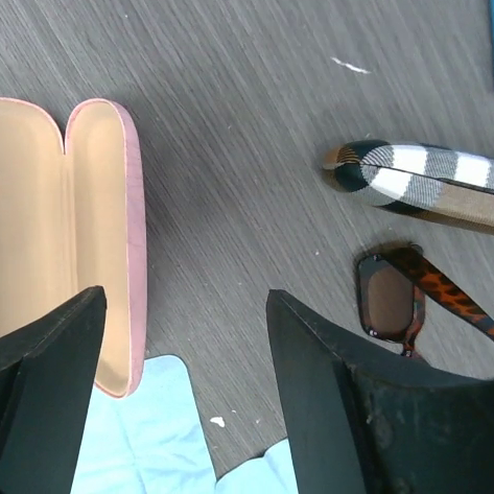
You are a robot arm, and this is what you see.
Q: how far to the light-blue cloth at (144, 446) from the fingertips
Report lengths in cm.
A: 17.6 cm
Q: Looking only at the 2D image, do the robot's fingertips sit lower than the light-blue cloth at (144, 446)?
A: no
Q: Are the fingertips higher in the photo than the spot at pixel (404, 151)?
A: no
